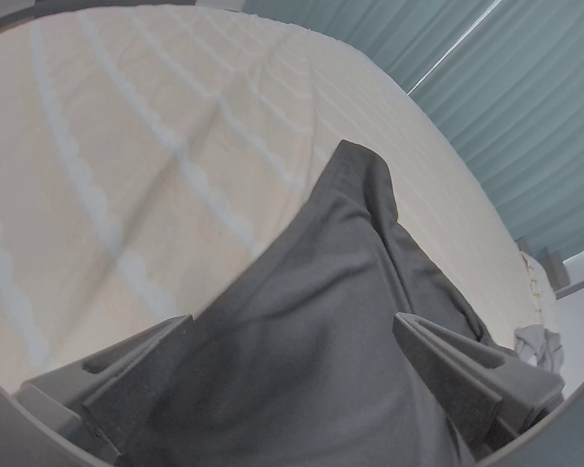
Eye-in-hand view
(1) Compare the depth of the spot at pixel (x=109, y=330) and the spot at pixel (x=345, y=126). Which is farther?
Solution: The spot at pixel (x=345, y=126).
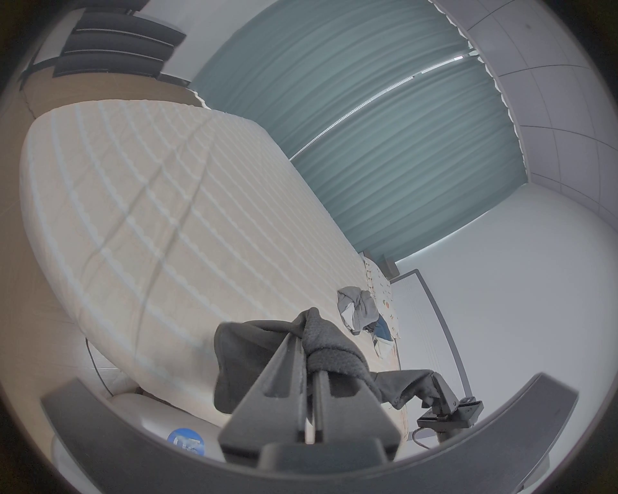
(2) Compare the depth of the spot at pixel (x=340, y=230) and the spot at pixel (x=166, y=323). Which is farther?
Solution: The spot at pixel (x=340, y=230).
